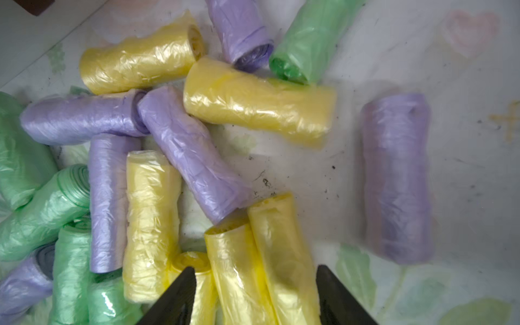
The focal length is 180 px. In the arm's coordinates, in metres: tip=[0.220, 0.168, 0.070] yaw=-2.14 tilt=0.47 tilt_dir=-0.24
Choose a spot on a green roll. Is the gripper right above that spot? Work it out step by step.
Green roll: at (300, 58)
Where the gripper would land: (263, 248)
Offset right in the picture ≈ 0.024 m
Offset up in the picture ≈ 0.117 m
Picture right, in the arm's axes = (cos(yaw), sin(yaw)) = (cos(-2.14), sin(-2.14)) = (-0.539, -0.842)
Picture up, in the arm's axes = (-sin(yaw), cos(yaw)) = (0.842, -0.539)
Move = offset right × picture right + offset up × picture up = 0.024 × (-0.539, -0.842) + 0.117 × (0.842, -0.539) = (0.086, -0.083) m
Goal = tip + move = (0.220, 0.168) + (0.086, -0.083) = (0.306, 0.085) m
Distance to move = √(0.086² + (-0.083)²) = 0.120 m
Lined up (within 0.02 m)? 0.120 ≥ 0.02, so no
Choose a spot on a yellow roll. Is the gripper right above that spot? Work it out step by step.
Yellow roll: at (143, 62)
Where the gripper would land: (263, 248)
Offset right in the picture ≈ -0.092 m
Offset up in the picture ≈ 0.125 m
Picture right, in the arm's axes = (cos(yaw), sin(yaw)) = (cos(-2.14), sin(-2.14)) = (-0.539, -0.842)
Picture up, in the arm's axes = (-sin(yaw), cos(yaw)) = (0.842, -0.539)
Move = offset right × picture right + offset up × picture up = -0.092 × (-0.539, -0.842) + 0.125 × (0.842, -0.539) = (0.155, 0.010) m
Goal = tip + move = (0.220, 0.168) + (0.155, 0.010) = (0.375, 0.178) m
Distance to move = √(0.155² + 0.010²) = 0.155 m
Lined up (within 0.02 m)? 0.155 ≥ 0.02, so no
